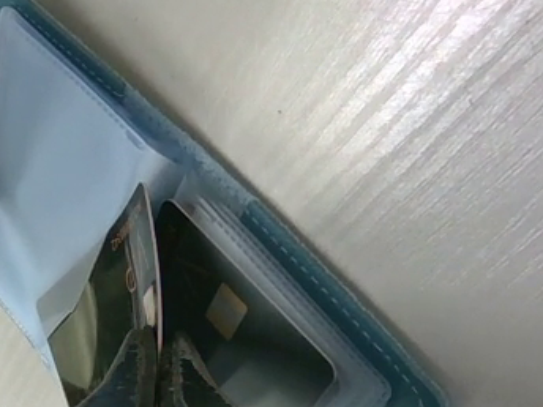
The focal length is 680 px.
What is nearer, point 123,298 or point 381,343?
point 381,343

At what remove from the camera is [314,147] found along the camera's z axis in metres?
0.14

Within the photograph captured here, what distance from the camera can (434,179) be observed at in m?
0.12

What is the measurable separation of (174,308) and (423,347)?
55 mm

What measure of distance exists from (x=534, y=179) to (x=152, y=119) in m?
0.08

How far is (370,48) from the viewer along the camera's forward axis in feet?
0.42

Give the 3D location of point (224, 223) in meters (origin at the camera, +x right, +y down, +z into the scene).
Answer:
(-0.010, 0.004, 0.145)

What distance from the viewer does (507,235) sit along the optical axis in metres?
0.12

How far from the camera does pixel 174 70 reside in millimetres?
157

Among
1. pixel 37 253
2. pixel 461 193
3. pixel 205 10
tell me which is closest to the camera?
pixel 461 193

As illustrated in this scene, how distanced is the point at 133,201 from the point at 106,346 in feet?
0.13

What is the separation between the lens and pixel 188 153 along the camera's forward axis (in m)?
0.15

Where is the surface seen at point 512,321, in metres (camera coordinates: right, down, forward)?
(0.040, 0.020, 0.120)

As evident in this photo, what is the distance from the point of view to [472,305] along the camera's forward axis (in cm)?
12.4

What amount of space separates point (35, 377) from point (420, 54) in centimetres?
17.1

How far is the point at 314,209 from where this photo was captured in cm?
14.0

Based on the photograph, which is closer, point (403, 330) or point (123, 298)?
point (403, 330)

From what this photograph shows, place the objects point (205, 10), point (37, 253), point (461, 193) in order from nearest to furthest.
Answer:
point (461, 193) → point (205, 10) → point (37, 253)

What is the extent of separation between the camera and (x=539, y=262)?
116 mm

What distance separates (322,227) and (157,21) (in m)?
0.06

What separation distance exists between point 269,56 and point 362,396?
0.07 meters

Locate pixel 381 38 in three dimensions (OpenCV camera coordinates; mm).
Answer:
(18, -28, 126)
